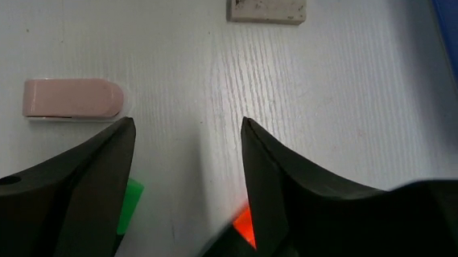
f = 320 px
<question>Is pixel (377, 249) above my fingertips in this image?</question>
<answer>No.</answer>
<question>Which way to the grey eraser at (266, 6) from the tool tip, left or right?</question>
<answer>I'd say right.</answer>
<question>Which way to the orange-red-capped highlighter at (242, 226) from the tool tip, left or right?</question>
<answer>I'd say right.</answer>
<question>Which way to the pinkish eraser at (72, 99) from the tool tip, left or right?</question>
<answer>I'd say left.</answer>
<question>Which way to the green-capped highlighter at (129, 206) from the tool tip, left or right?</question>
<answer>I'd say left.</answer>
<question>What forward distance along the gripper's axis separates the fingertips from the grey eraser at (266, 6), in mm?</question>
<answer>Close to 106 millimetres.</answer>
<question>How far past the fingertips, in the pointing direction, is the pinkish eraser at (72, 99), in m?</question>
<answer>0.029 metres.</answer>
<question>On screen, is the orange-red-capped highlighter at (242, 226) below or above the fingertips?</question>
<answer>In the camera image, the orange-red-capped highlighter at (242, 226) is below the fingertips.</answer>
